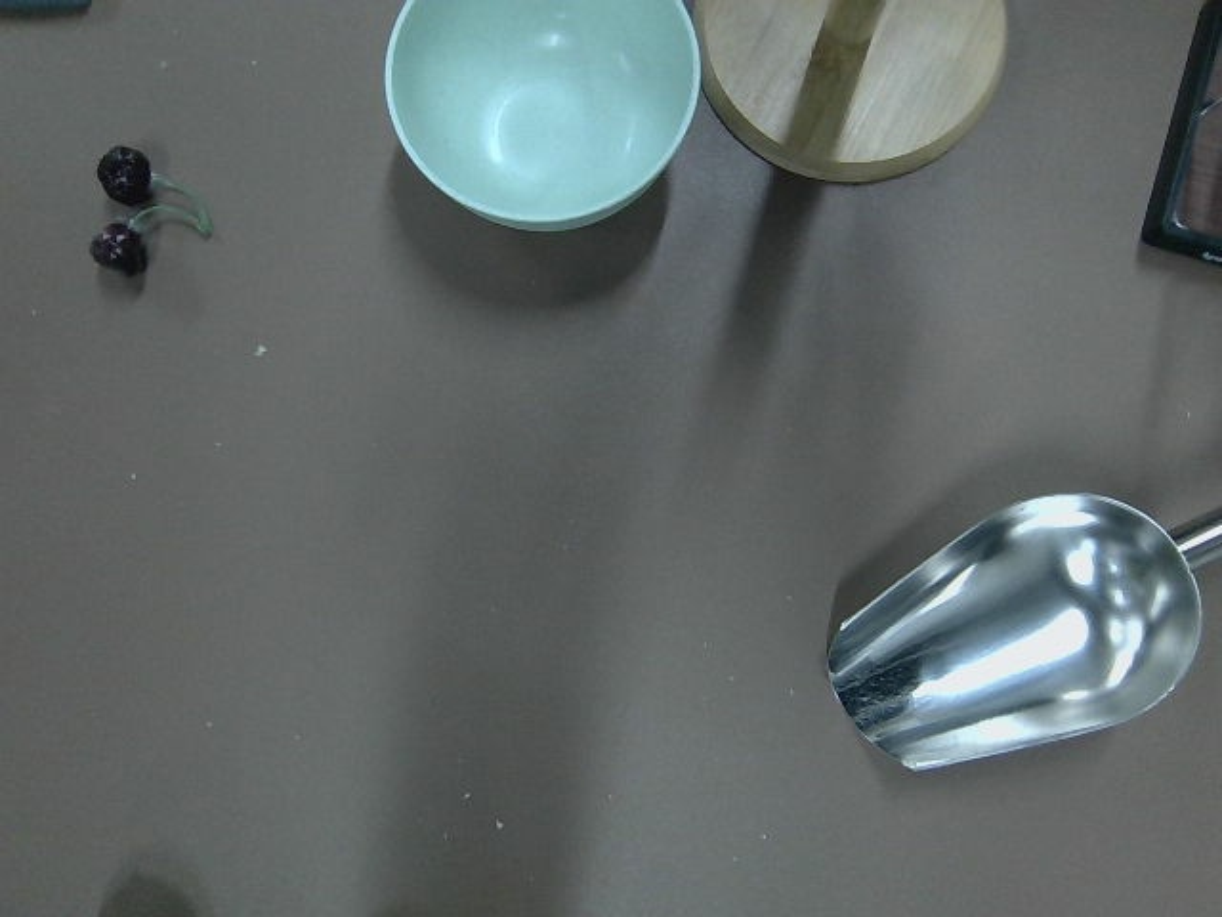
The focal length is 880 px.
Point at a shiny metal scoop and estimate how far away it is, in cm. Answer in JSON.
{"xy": [1051, 625], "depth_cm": 37.9}
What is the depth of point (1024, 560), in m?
0.38
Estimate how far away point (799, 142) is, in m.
0.42
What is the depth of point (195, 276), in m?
0.43
